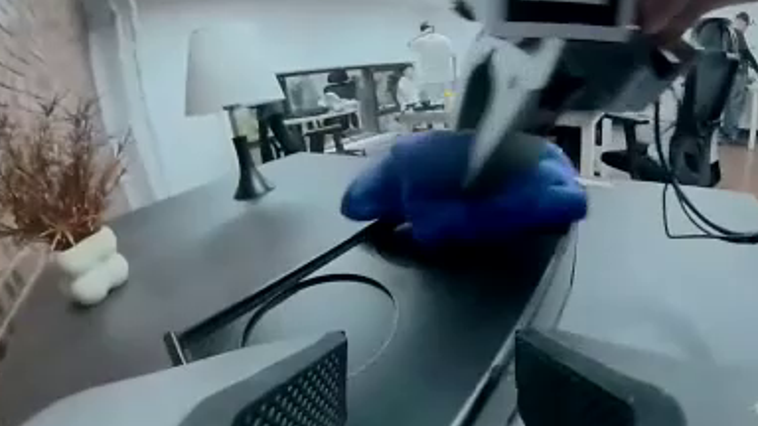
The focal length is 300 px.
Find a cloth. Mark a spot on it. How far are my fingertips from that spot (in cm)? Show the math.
Where the fingertips would meet: at (439, 314), depth ≈ 11.0 cm
Cloth: at (409, 188), depth ≈ 20.2 cm
Ahead = object depth - fingertip depth = 20.2 - 11.0 = 9.2 cm
Right of the fingertips ≈ -1.4 cm
Down from the fingertips ≈ -4.6 cm
Straight-line distance = √(ahead² + right² + down²) = √(9.2² + (-1.4)² + (-4.6)²) = 10.4 cm
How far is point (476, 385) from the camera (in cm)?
9.8
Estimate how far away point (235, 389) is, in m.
0.062
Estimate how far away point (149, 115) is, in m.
2.433
